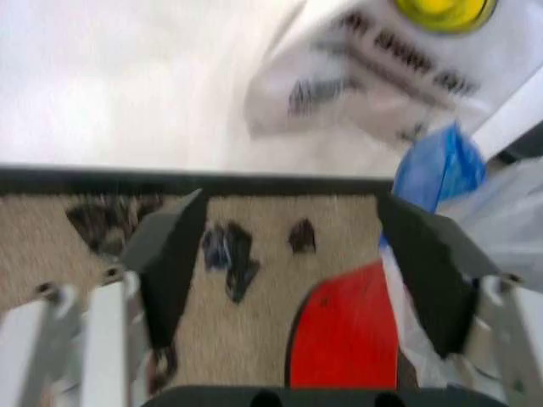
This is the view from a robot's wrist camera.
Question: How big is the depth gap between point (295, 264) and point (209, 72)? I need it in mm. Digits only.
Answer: 203

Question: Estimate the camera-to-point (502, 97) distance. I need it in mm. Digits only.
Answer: 337

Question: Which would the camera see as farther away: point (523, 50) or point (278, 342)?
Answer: point (278, 342)

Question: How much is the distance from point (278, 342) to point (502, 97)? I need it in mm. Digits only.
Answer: 400

